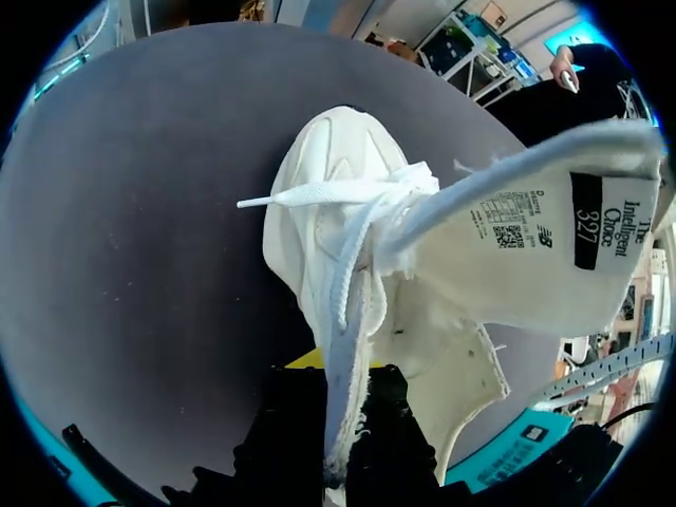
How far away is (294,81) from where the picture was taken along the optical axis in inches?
6.85

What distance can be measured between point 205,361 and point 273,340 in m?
0.054

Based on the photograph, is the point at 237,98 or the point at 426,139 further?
the point at 426,139

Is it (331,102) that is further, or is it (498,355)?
(498,355)

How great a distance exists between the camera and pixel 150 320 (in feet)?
0.383

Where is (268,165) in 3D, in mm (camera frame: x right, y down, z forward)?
(-53, -73, 159)

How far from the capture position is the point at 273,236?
13.3 cm

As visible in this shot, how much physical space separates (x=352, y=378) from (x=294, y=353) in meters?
0.098

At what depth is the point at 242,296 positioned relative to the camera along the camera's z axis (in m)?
0.143

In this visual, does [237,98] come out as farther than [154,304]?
Yes

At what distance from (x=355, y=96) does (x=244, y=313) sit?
9.27 inches

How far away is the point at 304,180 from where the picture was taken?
0.348ft

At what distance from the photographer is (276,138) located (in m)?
0.163

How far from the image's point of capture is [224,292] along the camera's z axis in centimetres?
13.9

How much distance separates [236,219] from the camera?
0.147 metres

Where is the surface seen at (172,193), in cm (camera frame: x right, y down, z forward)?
(-12.4, -4.9, 13.1)

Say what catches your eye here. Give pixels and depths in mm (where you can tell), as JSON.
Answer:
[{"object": "shoe", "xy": [333, 211], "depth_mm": 95}, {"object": "tongue", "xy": [528, 259]}]

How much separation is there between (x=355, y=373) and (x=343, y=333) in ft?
0.048
